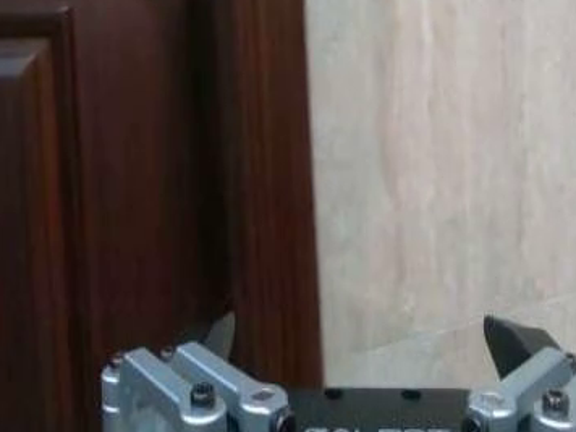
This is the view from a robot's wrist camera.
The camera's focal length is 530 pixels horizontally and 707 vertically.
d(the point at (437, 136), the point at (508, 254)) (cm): 12.9
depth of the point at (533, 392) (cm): 13.9
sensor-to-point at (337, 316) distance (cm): 48.8
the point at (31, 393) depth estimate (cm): 50.7
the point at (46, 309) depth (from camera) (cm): 50.5
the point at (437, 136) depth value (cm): 51.1
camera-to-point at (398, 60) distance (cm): 49.4
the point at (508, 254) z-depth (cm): 54.5
